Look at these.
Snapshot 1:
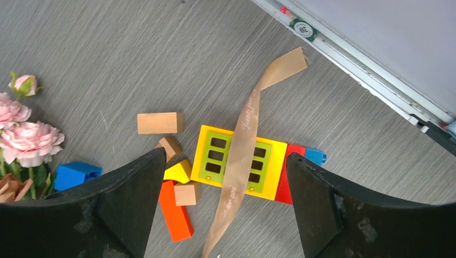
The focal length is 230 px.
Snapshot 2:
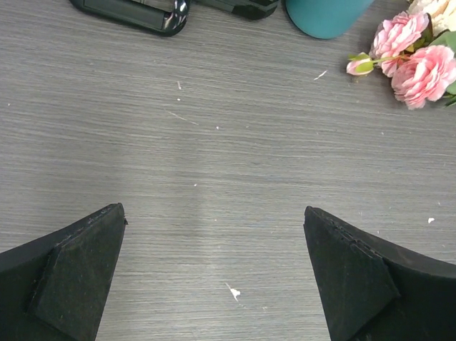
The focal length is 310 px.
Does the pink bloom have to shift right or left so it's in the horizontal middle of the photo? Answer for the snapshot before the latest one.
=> right
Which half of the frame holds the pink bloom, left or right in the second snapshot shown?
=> right
